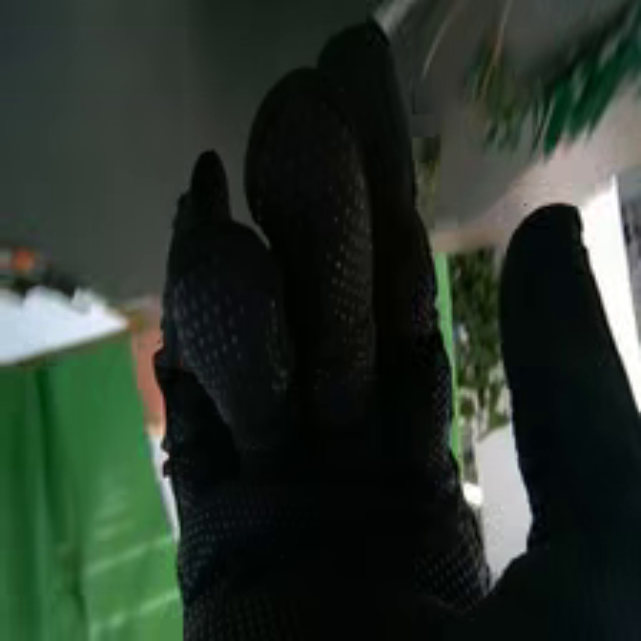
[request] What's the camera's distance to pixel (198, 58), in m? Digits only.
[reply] 0.118
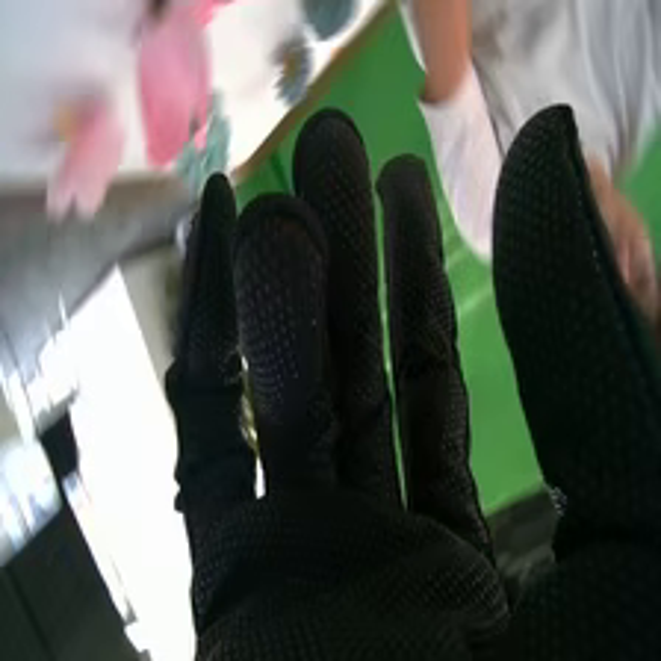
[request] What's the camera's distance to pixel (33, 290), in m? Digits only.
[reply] 1.904
